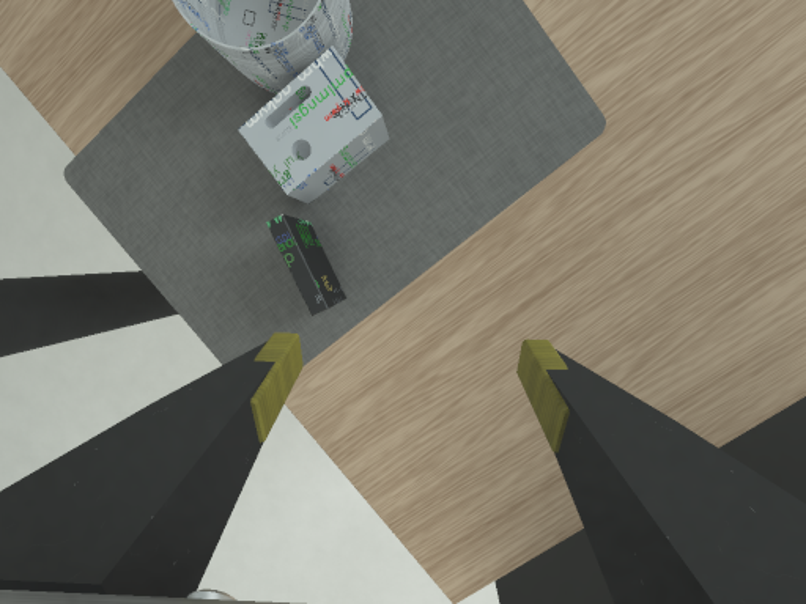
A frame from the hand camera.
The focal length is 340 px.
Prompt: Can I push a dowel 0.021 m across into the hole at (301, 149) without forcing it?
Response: No.

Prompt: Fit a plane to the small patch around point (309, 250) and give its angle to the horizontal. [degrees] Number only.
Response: 89

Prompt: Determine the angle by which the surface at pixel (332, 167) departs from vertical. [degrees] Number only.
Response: 1

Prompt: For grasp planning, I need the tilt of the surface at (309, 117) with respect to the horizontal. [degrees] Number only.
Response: 0

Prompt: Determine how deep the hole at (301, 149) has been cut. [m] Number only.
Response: 0.006

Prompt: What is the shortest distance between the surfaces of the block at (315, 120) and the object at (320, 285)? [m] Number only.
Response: 0.014

